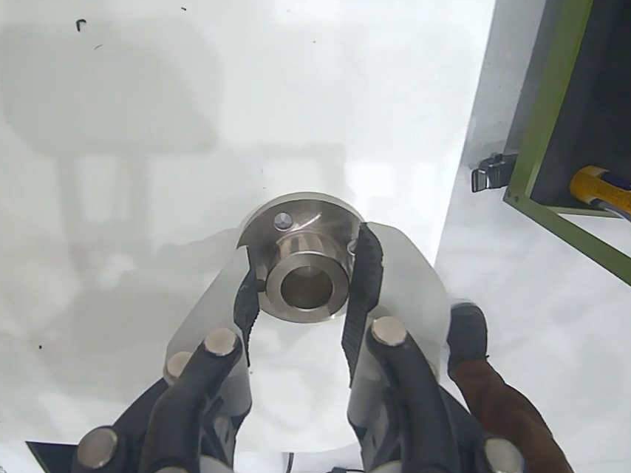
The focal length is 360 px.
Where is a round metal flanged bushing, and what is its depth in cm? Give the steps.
Position in the image: (297, 237)
Opposite edges: (284, 319), (306, 193)
Size in the image = sqrt((306 - 284)**2 + (319 - 193)**2) = 128 px
Physical size ~ 4.7 cm
Depth = focal length * physical size / size in the image = 360 * 4.7 / 128 = 13.2 cm
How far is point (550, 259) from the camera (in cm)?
86.8
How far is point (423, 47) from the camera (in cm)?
11.0
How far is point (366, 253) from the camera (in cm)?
11.2
